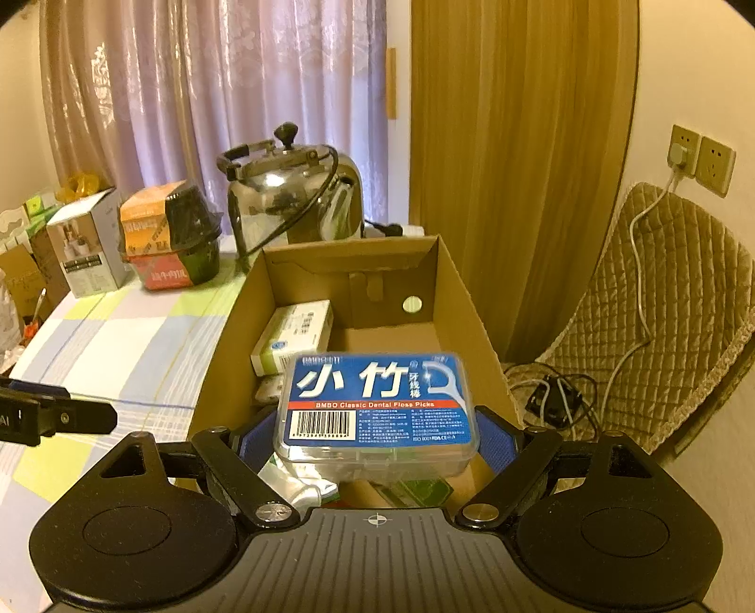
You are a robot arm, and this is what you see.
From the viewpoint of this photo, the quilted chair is 478 mm away.
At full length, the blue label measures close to 65 mm.
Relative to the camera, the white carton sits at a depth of 363 mm.
